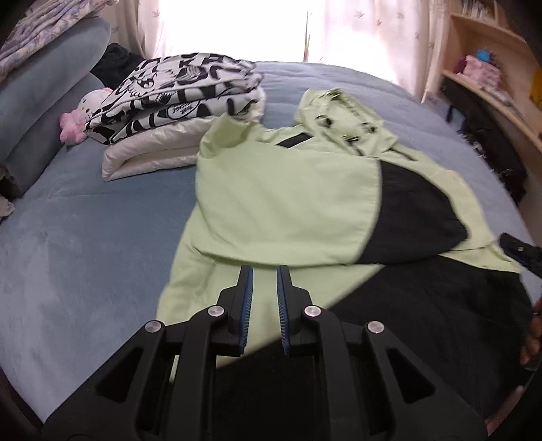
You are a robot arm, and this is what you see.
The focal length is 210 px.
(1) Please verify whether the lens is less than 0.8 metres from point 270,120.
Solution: yes
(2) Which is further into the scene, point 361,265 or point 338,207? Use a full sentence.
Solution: Between point 361,265 and point 338,207, the more distant from the lens is point 338,207.
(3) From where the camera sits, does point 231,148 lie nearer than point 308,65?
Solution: yes
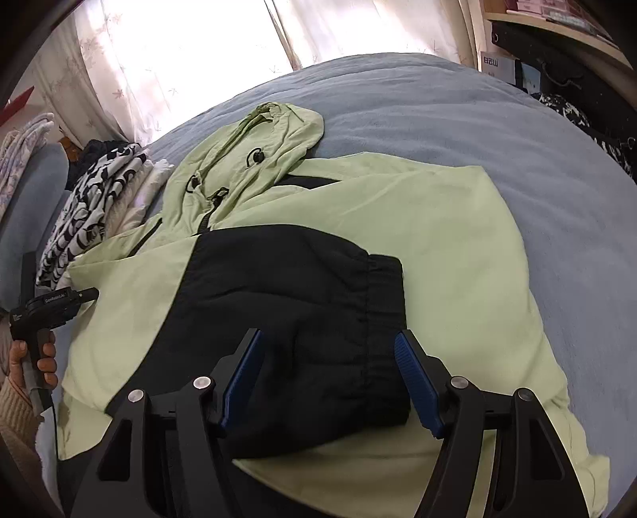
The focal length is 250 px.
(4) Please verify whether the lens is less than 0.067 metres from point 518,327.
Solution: no
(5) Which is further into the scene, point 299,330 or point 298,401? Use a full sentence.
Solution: Between point 299,330 and point 298,401, the more distant from the lens is point 299,330.
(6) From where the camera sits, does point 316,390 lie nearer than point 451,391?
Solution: no
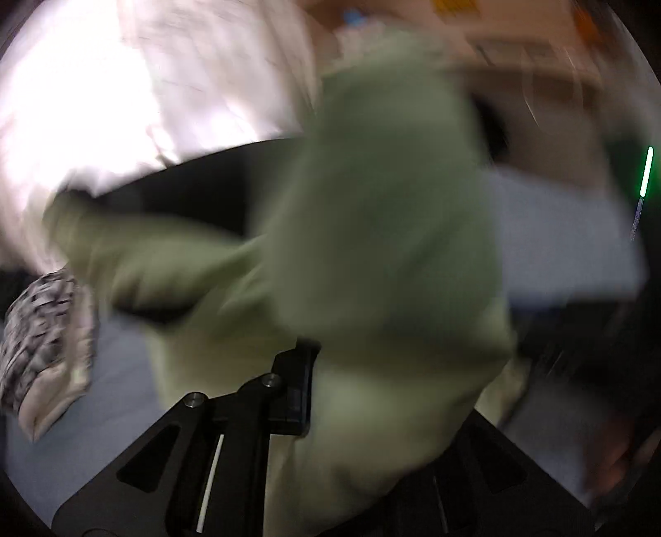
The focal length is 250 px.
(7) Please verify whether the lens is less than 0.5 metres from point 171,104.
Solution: no
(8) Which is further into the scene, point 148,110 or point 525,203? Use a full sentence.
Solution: Between point 148,110 and point 525,203, the more distant from the lens is point 148,110.
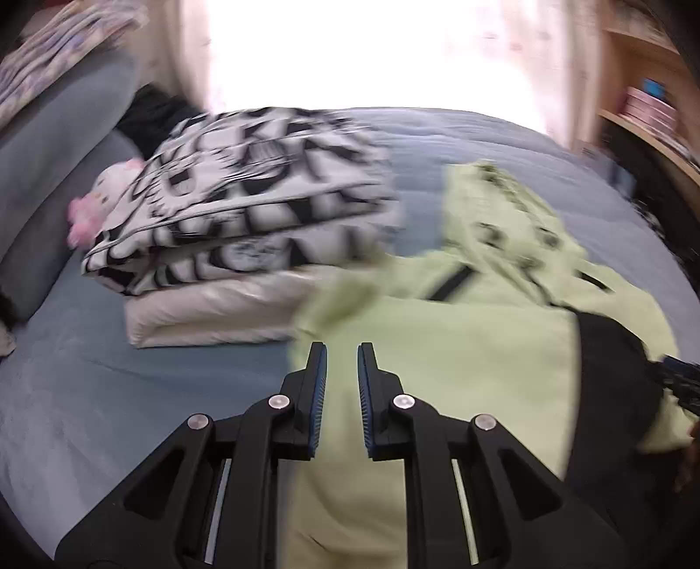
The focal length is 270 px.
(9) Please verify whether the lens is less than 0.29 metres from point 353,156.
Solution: yes
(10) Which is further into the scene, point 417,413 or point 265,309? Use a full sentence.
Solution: Between point 417,413 and point 265,309, the more distant from the lens is point 265,309.
